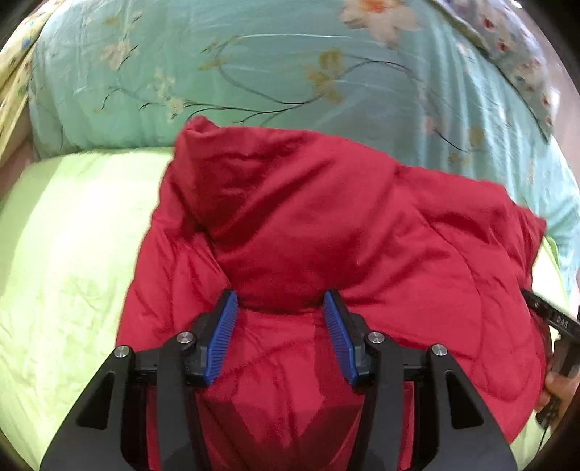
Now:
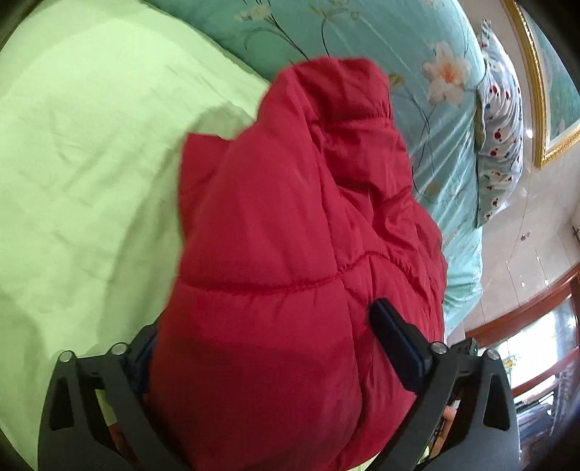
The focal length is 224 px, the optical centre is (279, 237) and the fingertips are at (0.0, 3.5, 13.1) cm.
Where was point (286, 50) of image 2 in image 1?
[221, 115]
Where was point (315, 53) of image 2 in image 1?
[242, 100]
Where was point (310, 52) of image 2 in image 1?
[238, 103]
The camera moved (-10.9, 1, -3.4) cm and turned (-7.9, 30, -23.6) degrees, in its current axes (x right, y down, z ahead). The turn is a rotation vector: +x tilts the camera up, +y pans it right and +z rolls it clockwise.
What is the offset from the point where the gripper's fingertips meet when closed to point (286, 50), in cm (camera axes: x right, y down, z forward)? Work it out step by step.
Same point in image 1: (221, 115)
Lens distortion: significant, but it mostly cancels in the depth
With the camera's turn undone = (221, 115) rotated by (7.9, -30, 23.6) degrees = (143, -19)
Parallax in x = 143 - 286 = -143 px
Pixels from centre = 143 - 279 = -136 px
Depth = (focal length · move right - pixels from centre · move ahead) / parallax = (224 · (-10.9) - (-136) · (-3.4)) / (-143) = (-2441.6 - 462.4) / (-143) = -2904 / (-143) = 20.3 cm
Right of the camera ≈ 0.9 cm
Down from the camera ≈ -22.9 cm
Offset = (right, down, depth) - fingertips = (0.9, -22.9, 20.3) - (0.0, 3.5, 13.1) = (0.9, -26.4, 7.2) cm
If I closed now, would that point be between the fingertips? no
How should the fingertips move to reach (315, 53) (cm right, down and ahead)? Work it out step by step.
Same point in image 1: (242, 100)
Lens distortion: significant, but it mostly cancels in the depth
With the camera's turn undone = (242, 100) rotated by (7.9, -30, 23.6) degrees = (181, -12)
Parallax in x = 181 - 315 = -134 px
Pixels from centre = 181 - 279 = -98 px
Depth = (focal length · move right - pixels from centre · move ahead) / parallax = (224 · (-10.9) - (-98) · (-3.4)) / (-134) = (-2441.6 - 333.2) / (-134) = -2774.8 / (-134) = 20.7 cm
Right of the camera ≈ 4.4 cm
Down from the camera ≈ -23.0 cm
Offset = (right, down, depth) - fingertips = (4.4, -23.0, 20.7) - (0.0, 3.5, 13.1) = (4.4, -26.5, 7.6) cm
If I closed now, would that point be between the fingertips? no
